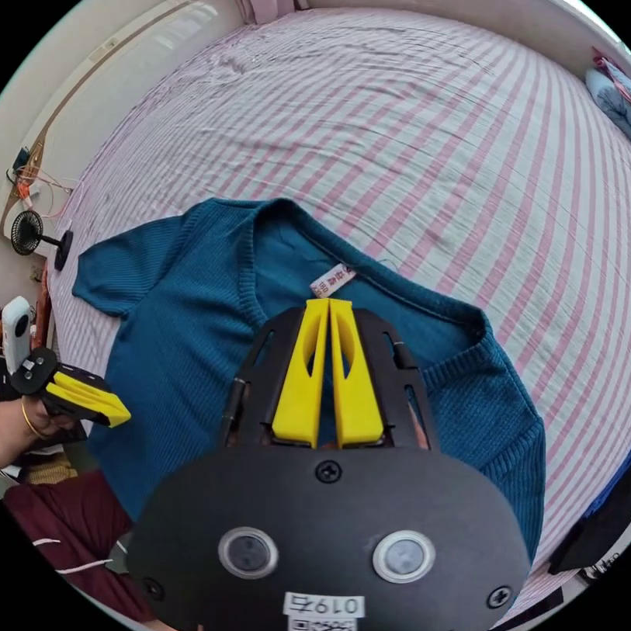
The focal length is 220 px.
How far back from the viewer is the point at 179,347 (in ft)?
0.809

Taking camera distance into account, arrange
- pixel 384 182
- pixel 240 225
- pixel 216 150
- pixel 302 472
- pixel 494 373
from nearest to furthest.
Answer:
pixel 302 472 → pixel 494 373 → pixel 384 182 → pixel 240 225 → pixel 216 150

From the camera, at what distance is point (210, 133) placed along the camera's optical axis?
0.320 metres

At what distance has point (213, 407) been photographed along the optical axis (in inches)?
8.68

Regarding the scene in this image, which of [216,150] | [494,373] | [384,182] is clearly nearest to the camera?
[494,373]

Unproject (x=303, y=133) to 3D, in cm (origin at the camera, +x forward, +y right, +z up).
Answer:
(25.1, -2.4, 26.8)

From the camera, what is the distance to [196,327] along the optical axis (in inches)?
9.54

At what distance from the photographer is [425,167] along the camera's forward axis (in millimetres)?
190

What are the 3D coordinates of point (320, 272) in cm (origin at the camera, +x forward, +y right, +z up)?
(20.6, 0.4, 4.1)

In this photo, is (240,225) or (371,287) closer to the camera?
(371,287)

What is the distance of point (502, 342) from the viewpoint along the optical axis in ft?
0.507

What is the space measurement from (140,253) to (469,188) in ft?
1.685

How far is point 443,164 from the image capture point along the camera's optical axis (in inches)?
7.22

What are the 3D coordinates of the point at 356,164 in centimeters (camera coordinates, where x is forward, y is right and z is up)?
(21.5, 4.6, 17.7)

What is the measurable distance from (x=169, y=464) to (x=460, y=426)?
37.5cm

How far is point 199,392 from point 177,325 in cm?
9.1

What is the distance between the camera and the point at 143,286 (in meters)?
0.291

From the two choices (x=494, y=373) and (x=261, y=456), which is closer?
(x=261, y=456)

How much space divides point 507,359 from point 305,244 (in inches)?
9.05

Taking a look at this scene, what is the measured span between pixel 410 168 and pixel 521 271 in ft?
0.540

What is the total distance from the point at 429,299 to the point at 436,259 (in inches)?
1.69

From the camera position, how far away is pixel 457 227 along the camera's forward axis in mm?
176

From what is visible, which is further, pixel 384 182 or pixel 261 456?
pixel 384 182
